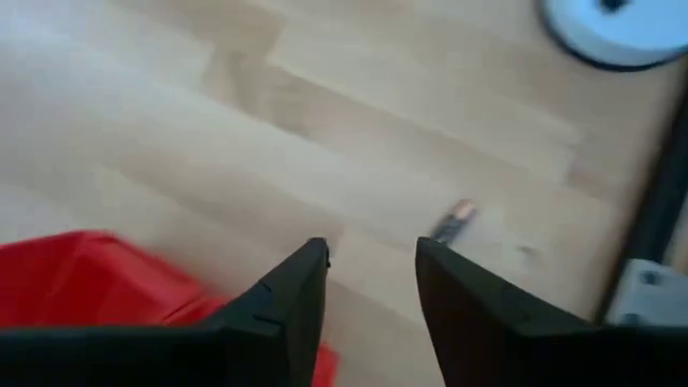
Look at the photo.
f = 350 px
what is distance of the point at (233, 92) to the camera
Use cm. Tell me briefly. Its depth is about 30.4 cm.
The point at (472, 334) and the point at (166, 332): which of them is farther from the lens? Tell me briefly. It would be the point at (472, 334).
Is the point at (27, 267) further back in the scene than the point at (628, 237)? No
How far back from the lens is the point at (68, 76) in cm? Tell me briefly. The depth is 32.4 cm.
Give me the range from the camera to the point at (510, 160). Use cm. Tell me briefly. I'd say 27.2 cm.
